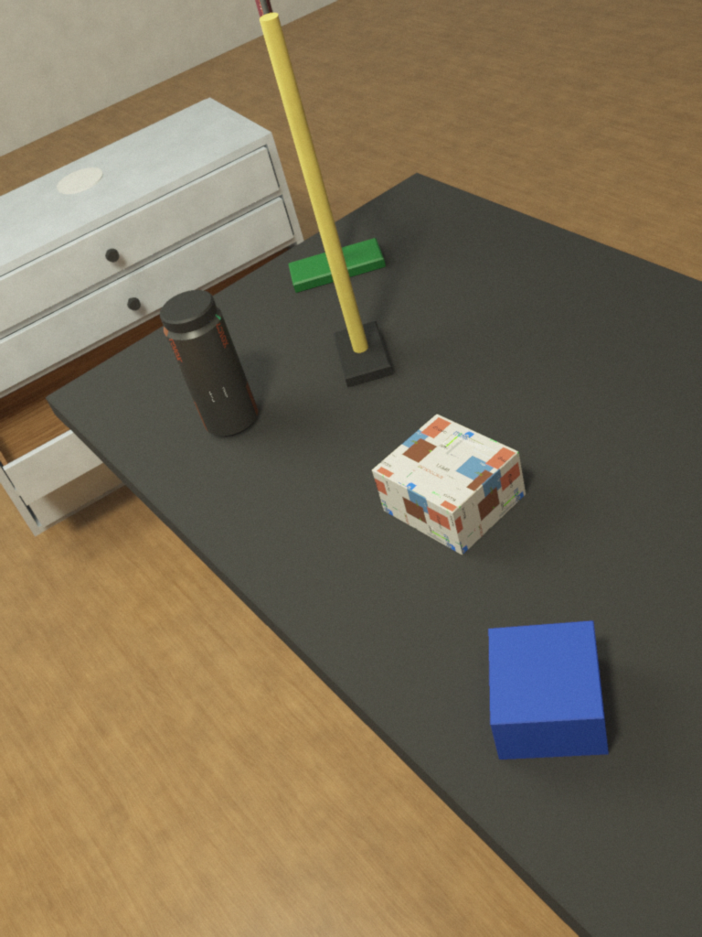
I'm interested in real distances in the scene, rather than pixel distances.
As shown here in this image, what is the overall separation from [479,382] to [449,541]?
0.755 feet

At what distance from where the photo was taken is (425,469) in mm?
922

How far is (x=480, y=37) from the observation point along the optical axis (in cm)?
379.0

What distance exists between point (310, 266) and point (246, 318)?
0.349 ft

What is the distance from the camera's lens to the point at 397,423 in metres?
1.063

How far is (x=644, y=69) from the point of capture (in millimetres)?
3308

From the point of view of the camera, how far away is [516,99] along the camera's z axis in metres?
3.361

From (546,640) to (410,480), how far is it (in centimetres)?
20.8

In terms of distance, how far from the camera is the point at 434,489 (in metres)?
0.902

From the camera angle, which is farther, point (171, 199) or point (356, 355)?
point (171, 199)

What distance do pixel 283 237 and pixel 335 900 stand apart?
1.362 meters

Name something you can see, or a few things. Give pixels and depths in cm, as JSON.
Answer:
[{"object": "box", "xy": [546, 691], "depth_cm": 73.8}]

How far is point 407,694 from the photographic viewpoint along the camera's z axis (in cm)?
82.1

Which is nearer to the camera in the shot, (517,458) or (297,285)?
(517,458)

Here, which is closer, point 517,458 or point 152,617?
point 517,458

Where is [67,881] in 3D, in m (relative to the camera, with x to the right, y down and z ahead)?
(-0.461, 0.671, 1.686)

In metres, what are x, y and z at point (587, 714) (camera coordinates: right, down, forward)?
(0.163, 0.170, 0.717)

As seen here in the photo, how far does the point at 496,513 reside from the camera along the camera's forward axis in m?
0.926
